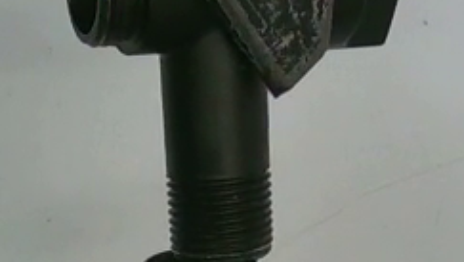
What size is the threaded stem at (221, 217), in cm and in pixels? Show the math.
Actual size ≈ 1.9 cm
Edges: (171, 221), (272, 215)
Apparent size = √((272 - 171)² + (221 - 215)²) = 101 px
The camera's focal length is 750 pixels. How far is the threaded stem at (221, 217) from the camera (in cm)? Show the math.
Distance = focal length × actual size / apparent size = 750 × 1.9 / 101 = 14.1 cm
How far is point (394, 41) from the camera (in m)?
0.521
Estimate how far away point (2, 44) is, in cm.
37.2
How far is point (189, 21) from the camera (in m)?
0.126
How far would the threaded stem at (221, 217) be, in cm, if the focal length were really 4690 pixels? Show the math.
Distance = focal length × actual size / apparent size = 4690 × 1.9 / 101 = 88.2 cm
